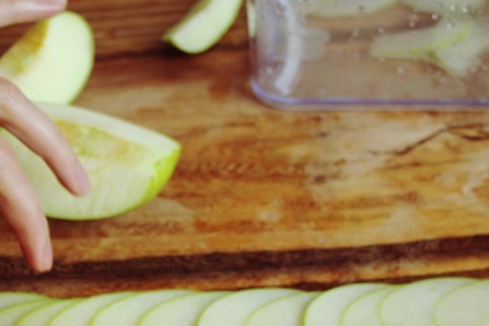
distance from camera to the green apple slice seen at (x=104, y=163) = 0.532 m.
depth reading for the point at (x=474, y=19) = 0.540 m.
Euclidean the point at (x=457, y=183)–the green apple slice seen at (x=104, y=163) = 0.146 m.
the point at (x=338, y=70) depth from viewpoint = 0.559 m.
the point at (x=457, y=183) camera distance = 0.531 m.
